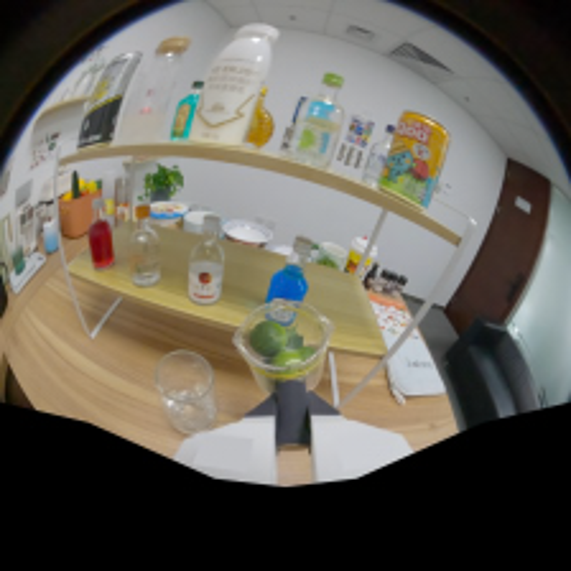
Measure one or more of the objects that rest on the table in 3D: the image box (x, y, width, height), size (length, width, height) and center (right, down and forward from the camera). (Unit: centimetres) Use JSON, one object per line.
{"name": "clear drinking glass", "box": [155, 349, 62, 84], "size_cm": [7.2, 6.5, 13.5], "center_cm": [-11.8, 14.2, 22.4]}

